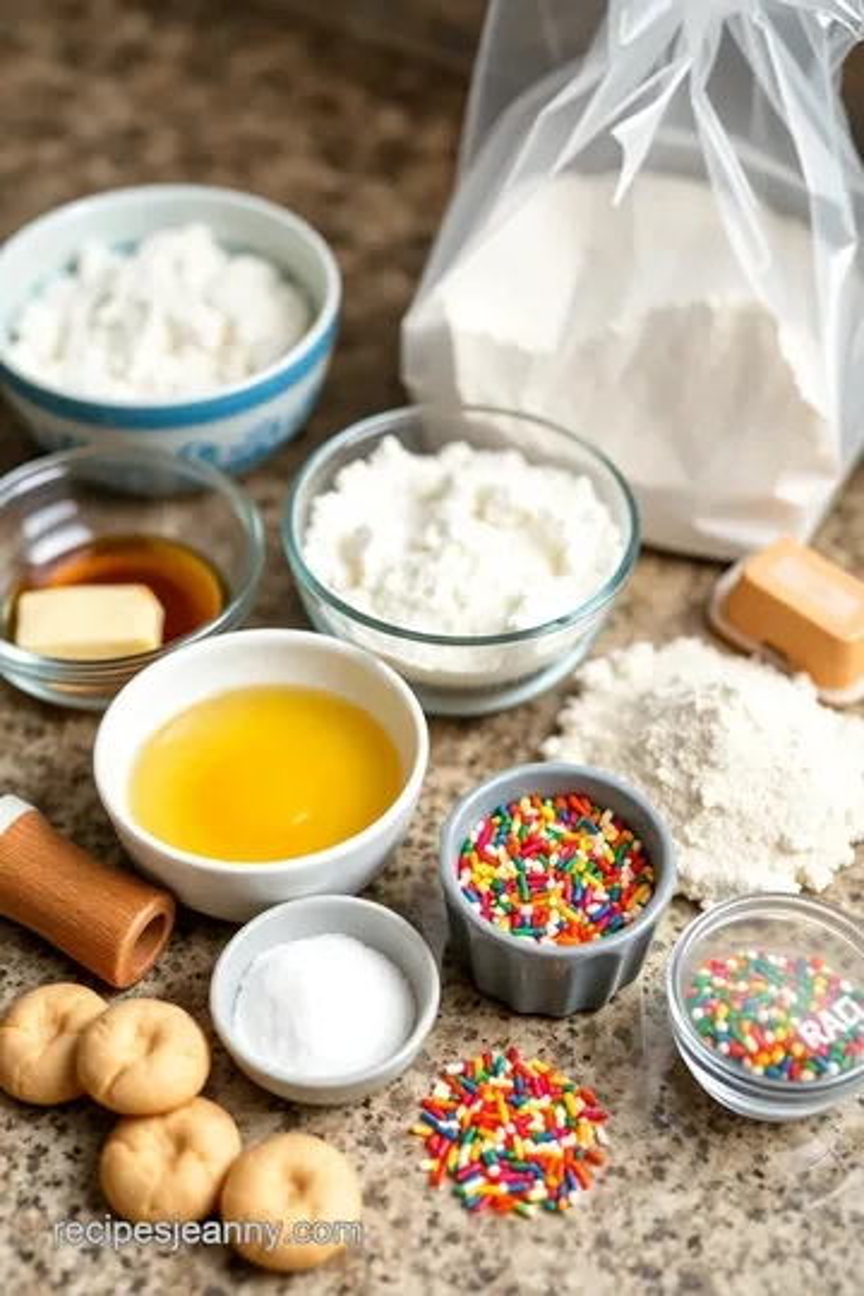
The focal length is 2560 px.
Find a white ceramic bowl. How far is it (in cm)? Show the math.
Location: (241, 673)
Edges: (102, 798), (426, 728)
Span in the image = √((426 − 102)² + (798 − 728)²) = 331 px
Real span ≈ 12.1 cm
Distance from the camera = focal length × real span / span in the image = 2560 × 12.1 / 331 = 93.6 cm
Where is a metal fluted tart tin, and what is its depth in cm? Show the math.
Location: (550, 961)
Edges: (543, 1014), (567, 764)
Span in the image = √((567 − 543)² + (1014 − 764)²) = 251 px
Real span ≈ 8.6 cm
Distance from the camera = focal length × real span / span in the image = 2560 × 8.6 / 251 = 87.7 cm
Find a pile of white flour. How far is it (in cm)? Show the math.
Location: (462, 538)
Edges: (308, 531), (622, 548)
Span in the image = √((622 − 308)² + (548 − 531)²) = 314 px
Real span ≈ 12.1 cm
Distance from the camera = focal length × real span / span in the image = 2560 × 12.1 / 314 = 98.6 cm
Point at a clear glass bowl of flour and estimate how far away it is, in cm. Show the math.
Location: (454, 654)
Edges: (363, 423), (550, 685)
Span in the image = √((550 − 363)² + (685 − 423)²) = 322 px
Real span ≈ 12.2 cm
Distance from the camera = focal length × real span / span in the image = 2560 × 12.2 / 322 = 97.0 cm
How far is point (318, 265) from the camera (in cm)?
109.0
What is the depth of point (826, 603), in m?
0.984
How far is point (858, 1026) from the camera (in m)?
0.859
